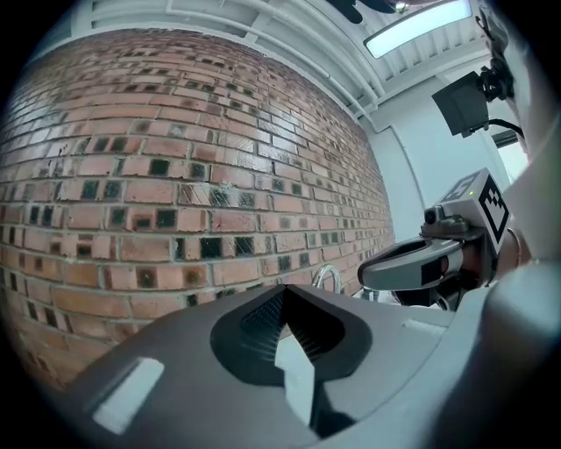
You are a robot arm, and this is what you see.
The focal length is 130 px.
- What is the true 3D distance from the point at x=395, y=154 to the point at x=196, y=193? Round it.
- Around 1.85 m
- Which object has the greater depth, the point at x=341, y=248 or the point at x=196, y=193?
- The point at x=341, y=248
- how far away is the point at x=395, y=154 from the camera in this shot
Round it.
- Around 1.13 m
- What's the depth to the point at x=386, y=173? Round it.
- Around 1.24 m
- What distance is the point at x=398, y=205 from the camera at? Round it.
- Around 1.15 m
